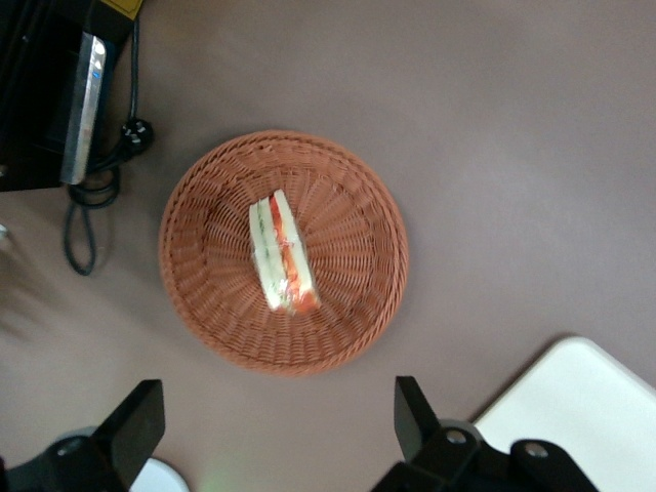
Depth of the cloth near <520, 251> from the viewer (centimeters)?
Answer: Not in this picture.
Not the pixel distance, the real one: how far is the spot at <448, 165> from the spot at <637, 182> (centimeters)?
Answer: 21.9
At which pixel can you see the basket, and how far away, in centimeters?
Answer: <349, 205>, 48.6 cm
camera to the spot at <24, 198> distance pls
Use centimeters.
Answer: 53.8
